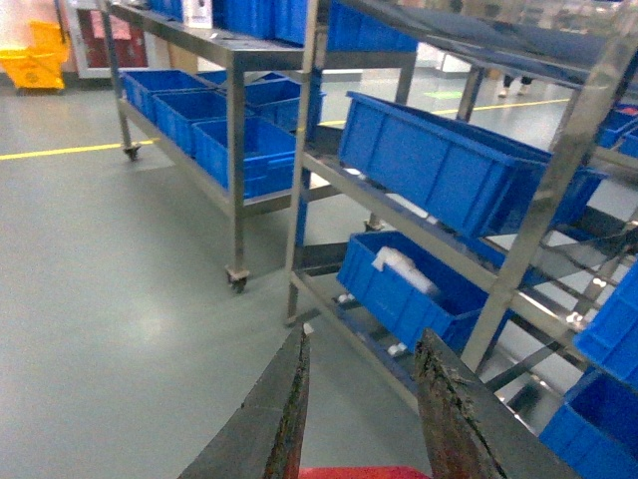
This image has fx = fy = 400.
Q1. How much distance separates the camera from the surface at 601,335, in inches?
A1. Roughly 18.9 in.

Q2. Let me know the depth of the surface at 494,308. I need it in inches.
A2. Roughly 28.5 in.

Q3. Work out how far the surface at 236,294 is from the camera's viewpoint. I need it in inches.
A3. Roughly 62.8 in.

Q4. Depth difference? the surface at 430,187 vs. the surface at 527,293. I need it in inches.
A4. Roughly 6.4 in.

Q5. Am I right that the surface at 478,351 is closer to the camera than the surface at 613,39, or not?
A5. No.

